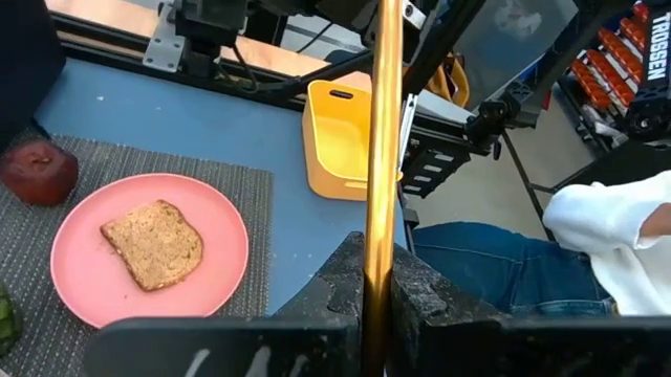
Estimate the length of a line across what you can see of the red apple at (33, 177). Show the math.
Actual size ~ 7.0 cm
Edge pixels: (20, 199), (55, 145)
Apparent size = sqrt((55 - 20)**2 + (199 - 145)**2) = 64 px
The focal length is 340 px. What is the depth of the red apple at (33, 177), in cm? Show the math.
Depth = focal length * actual size / apparent size = 340 * 7.0 / 64 = 37.2 cm
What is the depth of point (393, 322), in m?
0.071
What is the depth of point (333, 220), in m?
0.529
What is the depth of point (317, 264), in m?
0.477
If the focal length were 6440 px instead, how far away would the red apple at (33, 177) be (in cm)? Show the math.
Depth = focal length * actual size / apparent size = 6440 * 7.0 / 64 = 704.4 cm
